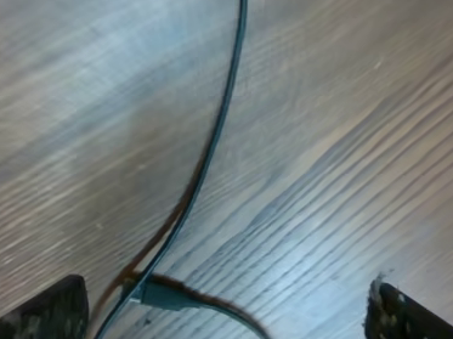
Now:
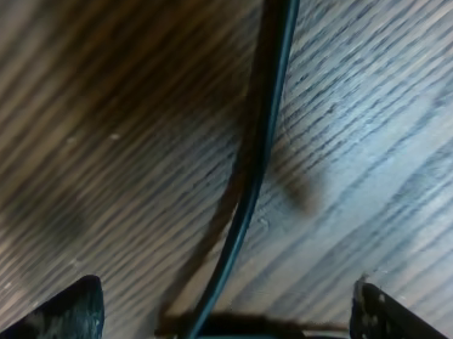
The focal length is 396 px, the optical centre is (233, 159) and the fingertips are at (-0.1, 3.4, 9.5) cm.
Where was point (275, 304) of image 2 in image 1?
[189, 276]
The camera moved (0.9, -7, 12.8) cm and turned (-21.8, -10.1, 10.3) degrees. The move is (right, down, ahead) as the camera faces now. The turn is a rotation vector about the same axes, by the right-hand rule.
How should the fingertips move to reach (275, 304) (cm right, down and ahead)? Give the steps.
In image 1: (189, 276)
Lens distortion: small
Corrected for the turn = (189, 276) rotated by (21.8, 10.1, -10.3) degrees = (267, 122)
Disparity in y = 122 − 304 = -182 px
Pixels from centre = 122 − 159 = -37 px
Depth = (focal length × move down − pixels from centre × move ahead) / disparity = (396 × (-7) − (-37) × 12.8) / (-182) = (-2772 − (-473.6)) / (-182) = -2298.4 / (-182) = 12.6 cm
Right of the camera = (x − centre x) × depth / focal length = (275 − 233) × 12.6 / 396 = 1.3 cm
Down from the camera = (y − centre y) × depth / focal length = (304 − 159) × 12.6 / 396 = 4.6 cm
From the fingertips = (right, down, depth) − fingertips = (1.3, 4.6, 12.6) − (-0.1, 3.4, 9.5) = (1.4, 1.2, 3.1) cm
Would closing now pinch that exact spot? no
